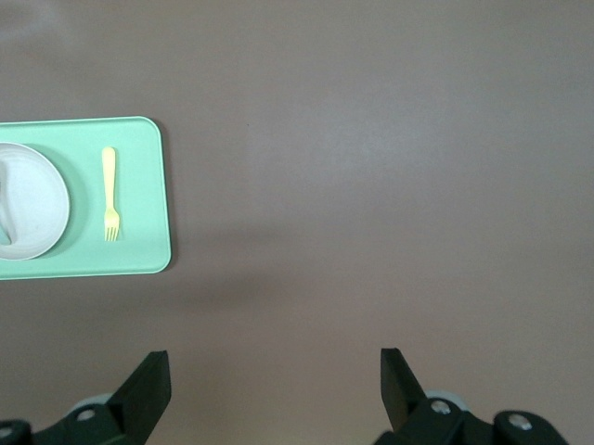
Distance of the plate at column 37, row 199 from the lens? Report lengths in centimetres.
Its depth is about 61.0 cm.
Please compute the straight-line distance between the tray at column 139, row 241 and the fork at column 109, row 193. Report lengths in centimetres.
Around 9.6 cm.
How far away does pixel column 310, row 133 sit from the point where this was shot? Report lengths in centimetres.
Its depth is about 60.0 cm.
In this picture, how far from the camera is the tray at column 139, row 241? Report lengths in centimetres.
It's roughly 62.0 cm from the lens.
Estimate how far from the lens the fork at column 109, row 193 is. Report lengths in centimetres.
Depth: 60.9 cm.
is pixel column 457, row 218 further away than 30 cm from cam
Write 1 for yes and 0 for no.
1
